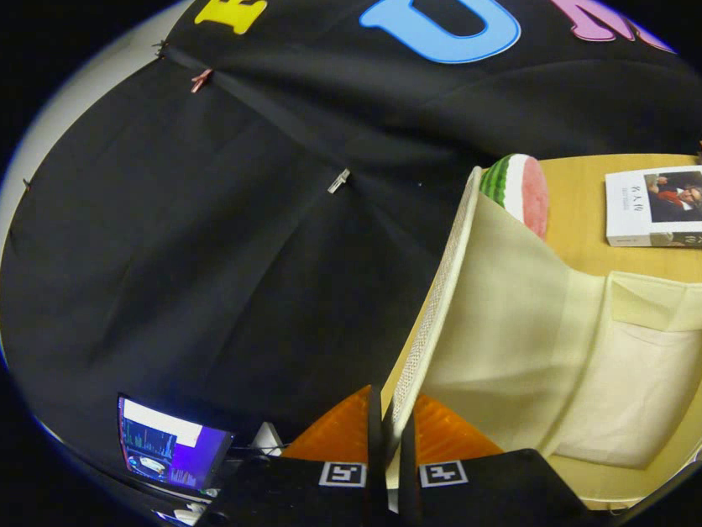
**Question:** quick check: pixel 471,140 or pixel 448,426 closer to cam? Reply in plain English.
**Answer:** Of pixel 471,140 and pixel 448,426, the shallower in depth is pixel 448,426.

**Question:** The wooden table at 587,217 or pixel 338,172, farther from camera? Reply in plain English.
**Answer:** Checking the wooden table at 587,217 against pixel 338,172, the farther from the camera turns out to be pixel 338,172.

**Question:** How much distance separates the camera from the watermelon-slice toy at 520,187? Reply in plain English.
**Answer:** The range from the camera to the watermelon-slice toy at 520,187 is 15.8 inches.

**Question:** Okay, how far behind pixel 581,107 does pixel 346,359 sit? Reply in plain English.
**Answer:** The distance from the camera to pixel 346,359 exceeds that to pixel 581,107 by 22.3 inches.

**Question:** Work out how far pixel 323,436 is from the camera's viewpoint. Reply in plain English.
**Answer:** The scene depth at pixel 323,436 is 3.5 inches.

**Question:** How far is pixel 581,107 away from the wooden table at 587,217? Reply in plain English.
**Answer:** The distance from pixel 581,107 to the wooden table at 587,217 is 13.4 inches.

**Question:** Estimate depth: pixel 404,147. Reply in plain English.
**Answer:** Pixel 404,147 lies at roughly 30.4 inches from the camera.

